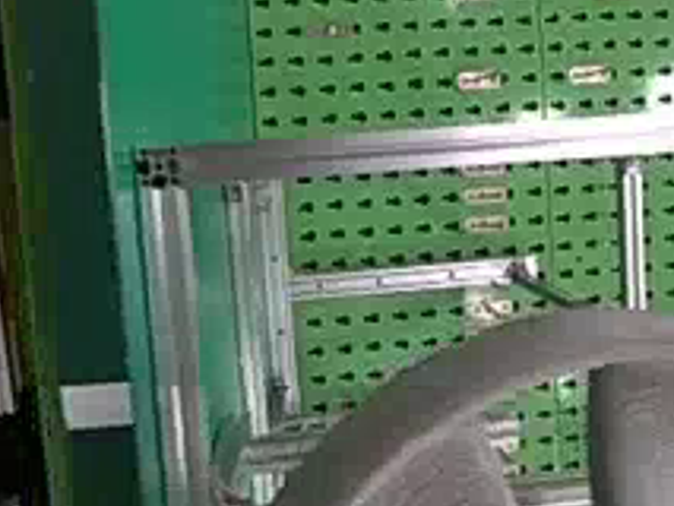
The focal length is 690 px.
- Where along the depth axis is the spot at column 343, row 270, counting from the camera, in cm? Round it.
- around 118 cm
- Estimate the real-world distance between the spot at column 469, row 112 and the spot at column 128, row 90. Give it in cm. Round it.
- around 92 cm
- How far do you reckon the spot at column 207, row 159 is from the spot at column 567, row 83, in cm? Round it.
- around 99 cm
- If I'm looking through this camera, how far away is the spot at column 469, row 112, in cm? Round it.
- around 116 cm
